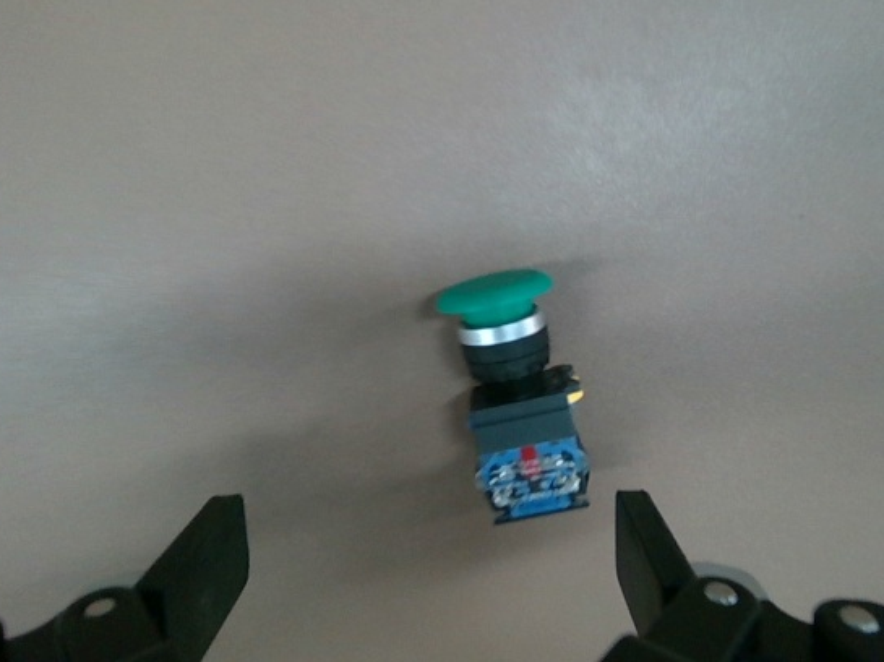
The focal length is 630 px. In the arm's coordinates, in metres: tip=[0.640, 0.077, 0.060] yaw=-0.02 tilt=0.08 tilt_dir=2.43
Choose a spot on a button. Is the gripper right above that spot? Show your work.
Button: at (516, 393)
Spot straight below the gripper: (452, 431)
Offset right in the image ≈ 0.024 m
Offset up in the image ≈ 0.020 m
Image right, in the arm's axes = (cos(yaw), sin(yaw)) = (cos(-0.02), sin(-0.02)) = (1.000, -0.020)
Image up, in the arm's axes = (-sin(yaw), cos(yaw)) = (0.020, 1.000)
Move = offset right * image right + offset up * image up = 0.024 * (1.000, -0.020) + 0.020 * (0.020, 1.000) = (0.024, 0.020) m
New position = tip + move = (0.640, 0.077) + (0.024, 0.020) = (0.664, 0.097) m
Distance to move = sqrt(0.024^2 + 0.020^2) = 0.031 m
Lined up (within 0.02 m)? 0.031 >= 0.02, so no
